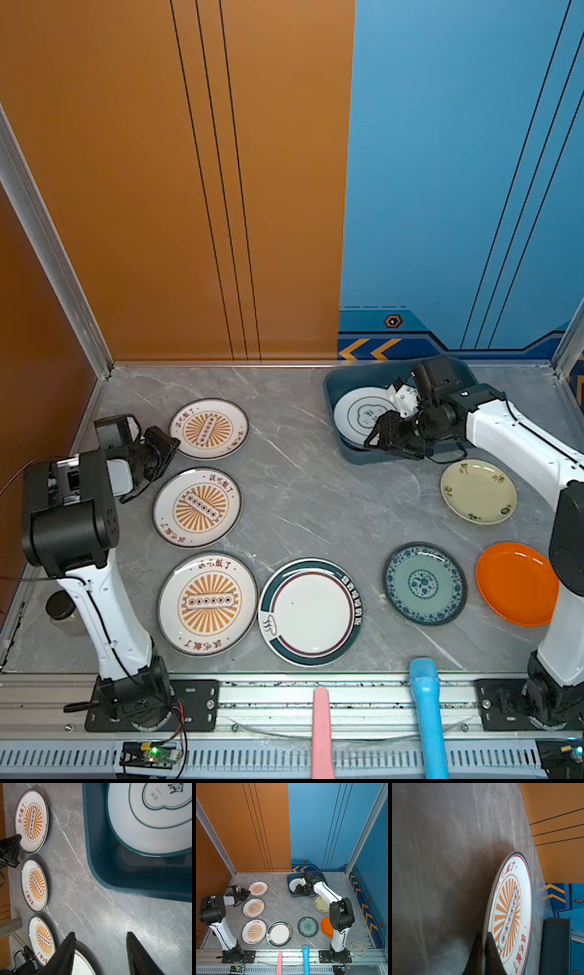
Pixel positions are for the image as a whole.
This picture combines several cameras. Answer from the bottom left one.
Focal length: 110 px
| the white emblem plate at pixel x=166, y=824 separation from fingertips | 16.2 centimeters |
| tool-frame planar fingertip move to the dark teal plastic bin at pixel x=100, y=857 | right by 0.2 centimeters / up by 3.4 centimeters |
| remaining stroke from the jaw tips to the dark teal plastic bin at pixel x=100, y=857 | 10.5 centimeters |
